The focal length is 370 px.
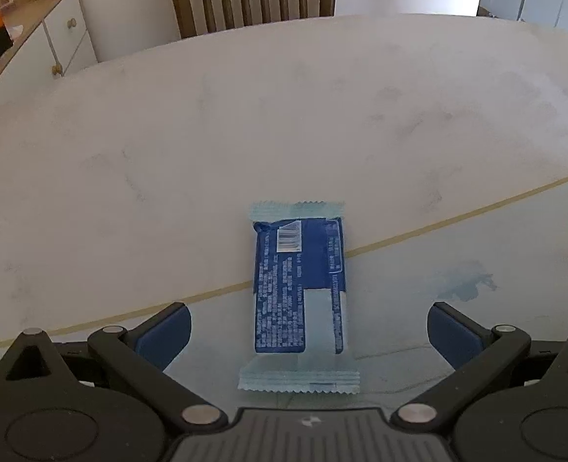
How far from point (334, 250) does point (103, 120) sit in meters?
0.229

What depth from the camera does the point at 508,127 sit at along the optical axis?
25.3cm

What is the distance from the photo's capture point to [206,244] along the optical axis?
0.200m

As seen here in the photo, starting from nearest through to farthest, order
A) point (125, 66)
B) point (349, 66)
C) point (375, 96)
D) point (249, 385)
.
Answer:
point (249, 385) < point (375, 96) < point (349, 66) < point (125, 66)

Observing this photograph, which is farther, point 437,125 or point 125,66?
point 125,66

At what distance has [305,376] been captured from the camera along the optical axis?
144 mm

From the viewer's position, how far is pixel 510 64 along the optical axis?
319mm

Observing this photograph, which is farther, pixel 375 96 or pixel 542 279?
pixel 375 96

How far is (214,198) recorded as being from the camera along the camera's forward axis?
21.9cm

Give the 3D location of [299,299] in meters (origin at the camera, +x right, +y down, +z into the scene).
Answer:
(0.007, 0.030, 0.162)

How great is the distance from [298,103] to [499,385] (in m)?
0.246

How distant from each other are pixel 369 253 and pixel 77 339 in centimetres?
16.2

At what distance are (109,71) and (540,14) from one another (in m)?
2.596

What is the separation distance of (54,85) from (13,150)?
10.7 cm

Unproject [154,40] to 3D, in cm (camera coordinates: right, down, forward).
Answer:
(-36.8, -52.2, 88.3)

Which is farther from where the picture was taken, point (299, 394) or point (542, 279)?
point (542, 279)

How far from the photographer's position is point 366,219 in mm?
204

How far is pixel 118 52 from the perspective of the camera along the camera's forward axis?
875mm

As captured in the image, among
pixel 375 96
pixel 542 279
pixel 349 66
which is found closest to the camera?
pixel 542 279

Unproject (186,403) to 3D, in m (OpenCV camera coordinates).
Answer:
(-0.019, 0.033, 0.064)

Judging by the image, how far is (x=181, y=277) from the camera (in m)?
0.188

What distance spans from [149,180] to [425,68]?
0.260 meters

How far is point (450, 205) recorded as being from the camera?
8.14 inches
